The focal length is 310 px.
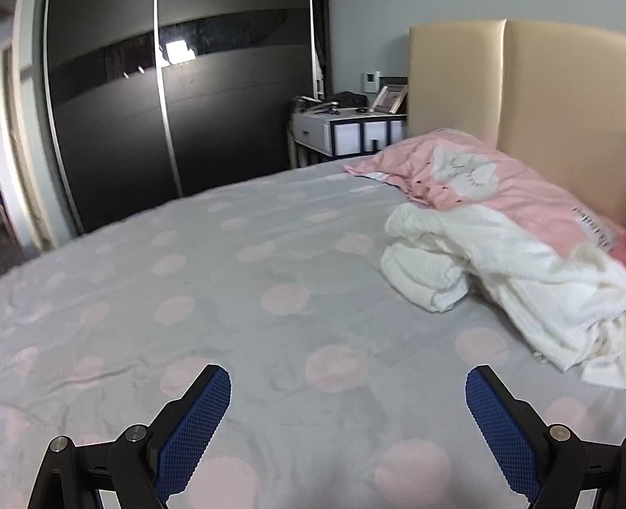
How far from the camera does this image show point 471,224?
38.6cm

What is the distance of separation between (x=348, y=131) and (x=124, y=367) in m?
1.103

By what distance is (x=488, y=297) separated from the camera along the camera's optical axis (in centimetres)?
39.3

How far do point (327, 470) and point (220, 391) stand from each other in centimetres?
20.2

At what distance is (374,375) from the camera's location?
0.321 meters

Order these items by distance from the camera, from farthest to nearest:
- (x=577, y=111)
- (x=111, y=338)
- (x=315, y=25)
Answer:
(x=315, y=25) > (x=577, y=111) > (x=111, y=338)

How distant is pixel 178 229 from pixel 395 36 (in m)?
1.277

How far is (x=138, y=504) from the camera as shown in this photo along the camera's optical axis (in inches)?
1.62

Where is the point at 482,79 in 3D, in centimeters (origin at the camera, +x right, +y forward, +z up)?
(50.4, 75.4, 56.4)

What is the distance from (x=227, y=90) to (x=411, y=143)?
4.023 ft

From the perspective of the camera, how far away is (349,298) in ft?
1.442

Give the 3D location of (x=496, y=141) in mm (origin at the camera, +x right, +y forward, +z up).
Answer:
(552, 796, 362)

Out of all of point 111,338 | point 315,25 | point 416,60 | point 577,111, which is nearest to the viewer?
point 111,338

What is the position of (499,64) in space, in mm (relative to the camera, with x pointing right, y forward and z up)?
(526, 673, 584)

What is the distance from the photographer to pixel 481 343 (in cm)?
33.6

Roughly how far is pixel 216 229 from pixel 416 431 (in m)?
0.579

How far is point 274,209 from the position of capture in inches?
29.05

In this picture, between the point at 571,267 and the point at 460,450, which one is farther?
the point at 571,267

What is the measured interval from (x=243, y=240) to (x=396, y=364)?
0.403m

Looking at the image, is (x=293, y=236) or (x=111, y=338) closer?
(x=111, y=338)

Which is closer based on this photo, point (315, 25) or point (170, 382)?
point (170, 382)

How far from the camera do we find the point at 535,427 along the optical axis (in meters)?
0.058

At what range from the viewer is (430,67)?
3.064 feet
